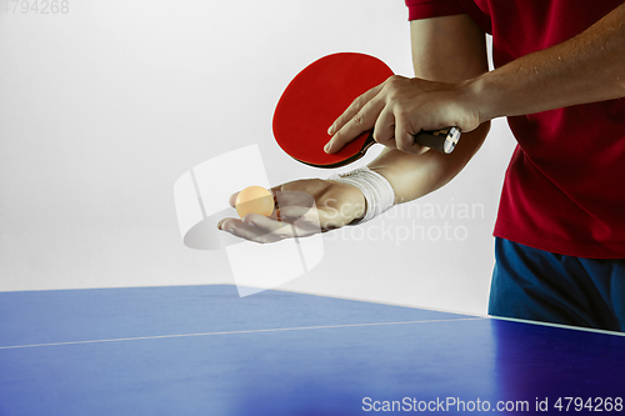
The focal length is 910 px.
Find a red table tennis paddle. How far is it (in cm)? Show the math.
Pixel: (330, 104)
Edges: (276, 108), (459, 129)
Size in the image = sqrt((459 - 276)^2 + (129 - 108)^2) = 184 px
Real size ≈ 21.0 cm
Distance from the camera = focal length * real size / size in the image = 910 * 21.0 / 184 = 103.9 cm
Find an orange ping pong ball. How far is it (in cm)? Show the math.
Pixel: (254, 201)
Edges: (235, 203), (273, 200)
Size in the image = sqrt((273 - 235)^2 + (203 - 200)^2) = 38 px
Real size ≈ 4.2 cm
Distance from the camera = focal length * real size / size in the image = 910 * 4.2 / 38 = 100.6 cm
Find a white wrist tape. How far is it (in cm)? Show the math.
Pixel: (369, 190)
Edges: (350, 171), (388, 209)
Size in the image = sqrt((388 - 350)^2 + (209 - 171)^2) = 54 px
Real size ≈ 5.9 cm
Distance from the camera = focal length * real size / size in the image = 910 * 5.9 / 54 = 99.4 cm
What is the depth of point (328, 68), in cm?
105.5
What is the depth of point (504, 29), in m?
1.044
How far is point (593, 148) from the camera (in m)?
0.984
